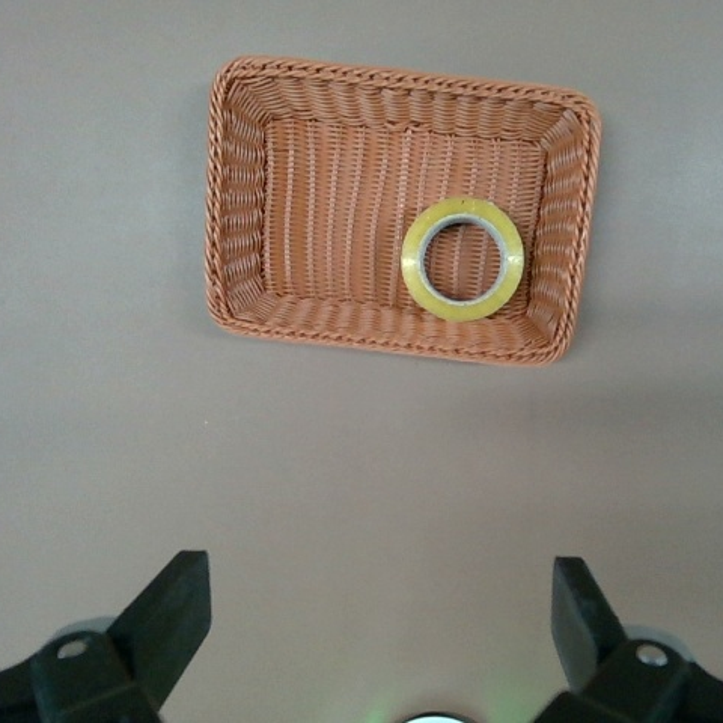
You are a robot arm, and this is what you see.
Give me the width of the basket, please.
A: 34.6 centimeters B: 70.1 centimeters C: 142.3 centimeters
A
How far is the tape located at <460, 210> to the basket located at <329, 154>?
A: 30.1 centimeters B: 14.8 centimeters
B
Give me the width of the tape, please.
A: 11.2 centimeters B: 2.9 centimeters C: 4.5 centimeters D: 7.1 centimeters
A
Estimate depth: the tape.
A: 53.5 centimeters B: 82.0 centimeters C: 125.8 centimeters D: 192.9 centimeters
A
